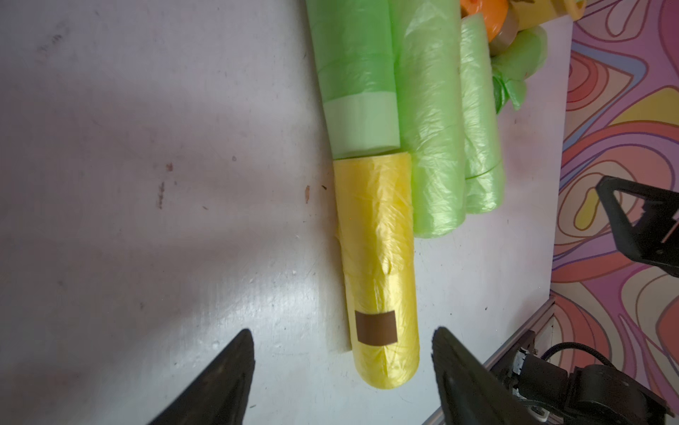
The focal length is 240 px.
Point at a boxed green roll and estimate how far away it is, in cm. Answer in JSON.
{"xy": [350, 24], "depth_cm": 11.1}
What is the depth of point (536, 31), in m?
0.25
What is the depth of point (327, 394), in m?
0.16
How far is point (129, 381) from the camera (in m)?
0.09
